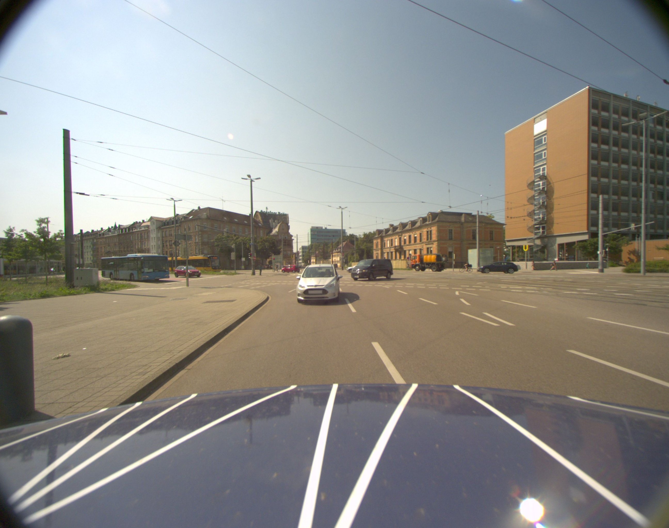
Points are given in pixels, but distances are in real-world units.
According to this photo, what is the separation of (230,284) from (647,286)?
96.1 feet

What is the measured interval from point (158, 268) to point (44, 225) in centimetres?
893

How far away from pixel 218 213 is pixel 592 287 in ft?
269

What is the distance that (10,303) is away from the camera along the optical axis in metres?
10.2

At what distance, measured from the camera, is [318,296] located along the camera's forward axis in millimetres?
8923

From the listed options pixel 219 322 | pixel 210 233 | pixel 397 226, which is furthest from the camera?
pixel 397 226

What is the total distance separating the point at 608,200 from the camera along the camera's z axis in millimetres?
52275

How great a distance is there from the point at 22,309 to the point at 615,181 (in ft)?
295

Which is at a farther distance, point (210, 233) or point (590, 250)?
point (210, 233)

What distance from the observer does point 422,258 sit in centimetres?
4264

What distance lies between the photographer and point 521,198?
6318 centimetres

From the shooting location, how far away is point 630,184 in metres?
54.6

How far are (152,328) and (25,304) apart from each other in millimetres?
9524

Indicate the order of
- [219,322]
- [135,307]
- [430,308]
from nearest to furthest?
1. [219,322]
2. [430,308]
3. [135,307]

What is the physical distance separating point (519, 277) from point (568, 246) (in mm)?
52615

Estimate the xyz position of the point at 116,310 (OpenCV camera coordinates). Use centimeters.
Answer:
(-867, 172, 926)

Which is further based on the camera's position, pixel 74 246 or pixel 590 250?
pixel 590 250

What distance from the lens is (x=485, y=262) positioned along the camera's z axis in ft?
154

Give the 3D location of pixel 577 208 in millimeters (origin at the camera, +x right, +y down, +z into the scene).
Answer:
(53163, -12688, 51739)

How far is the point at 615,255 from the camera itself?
49175mm

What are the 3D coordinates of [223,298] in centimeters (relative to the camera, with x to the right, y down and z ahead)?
(-572, 163, 1198)

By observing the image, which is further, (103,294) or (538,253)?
(538,253)

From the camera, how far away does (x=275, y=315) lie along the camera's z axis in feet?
26.1
